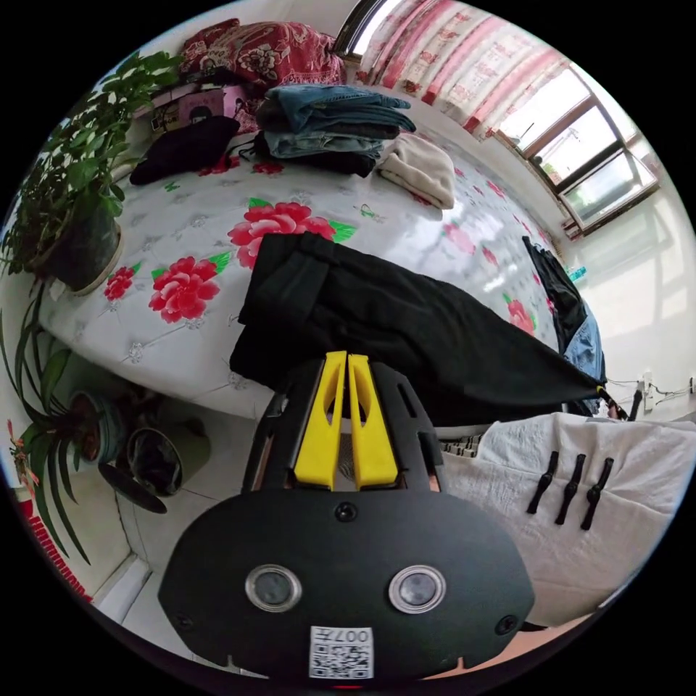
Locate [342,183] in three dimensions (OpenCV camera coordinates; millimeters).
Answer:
(-21, -438, 419)

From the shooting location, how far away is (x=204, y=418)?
853 millimetres

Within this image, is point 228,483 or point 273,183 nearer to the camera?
point 273,183

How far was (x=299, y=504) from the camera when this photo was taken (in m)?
0.047

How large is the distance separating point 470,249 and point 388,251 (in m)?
0.347

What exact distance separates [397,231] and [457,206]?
448 mm

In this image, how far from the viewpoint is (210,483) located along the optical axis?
0.766 m

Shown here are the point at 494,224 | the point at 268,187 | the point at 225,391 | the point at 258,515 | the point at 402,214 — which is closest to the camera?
the point at 258,515

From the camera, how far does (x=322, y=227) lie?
0.360m

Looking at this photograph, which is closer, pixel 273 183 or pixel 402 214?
pixel 273 183

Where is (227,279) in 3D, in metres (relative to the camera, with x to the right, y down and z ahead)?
(-0.198, -0.118, 0.279)

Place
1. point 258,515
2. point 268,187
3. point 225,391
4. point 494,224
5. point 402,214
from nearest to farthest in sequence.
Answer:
point 258,515 < point 225,391 < point 268,187 < point 402,214 < point 494,224

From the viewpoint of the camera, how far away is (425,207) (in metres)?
0.511

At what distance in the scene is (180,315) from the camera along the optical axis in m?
0.239

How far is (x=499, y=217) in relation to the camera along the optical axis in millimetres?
769

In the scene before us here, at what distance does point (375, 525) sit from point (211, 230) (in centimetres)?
45.3

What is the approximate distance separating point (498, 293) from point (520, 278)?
289 millimetres

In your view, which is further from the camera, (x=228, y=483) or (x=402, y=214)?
(x=228, y=483)

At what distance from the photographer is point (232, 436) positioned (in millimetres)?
886

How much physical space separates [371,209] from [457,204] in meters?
0.474

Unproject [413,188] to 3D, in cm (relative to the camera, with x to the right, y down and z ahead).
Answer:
(19.6, -51.3, 49.6)

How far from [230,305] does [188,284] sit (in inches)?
3.55

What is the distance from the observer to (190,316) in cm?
24.5
